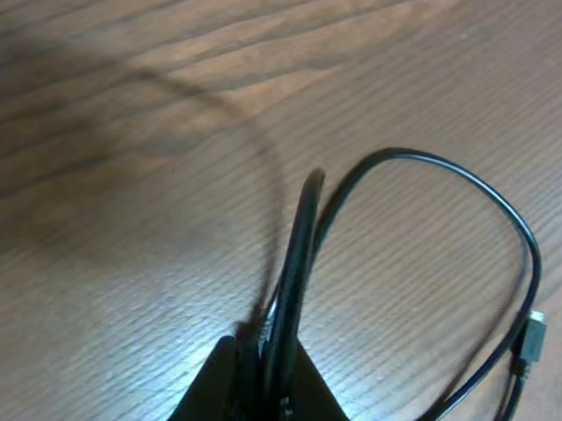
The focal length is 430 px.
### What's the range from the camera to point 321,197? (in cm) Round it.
Approximately 21 centimetres.

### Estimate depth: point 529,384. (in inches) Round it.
I'd say 9 inches.

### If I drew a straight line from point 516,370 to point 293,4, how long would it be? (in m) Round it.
roughly 0.22 metres

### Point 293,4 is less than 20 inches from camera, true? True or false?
True

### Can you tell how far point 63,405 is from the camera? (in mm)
163 millimetres from the camera.

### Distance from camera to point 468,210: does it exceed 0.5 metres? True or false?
False

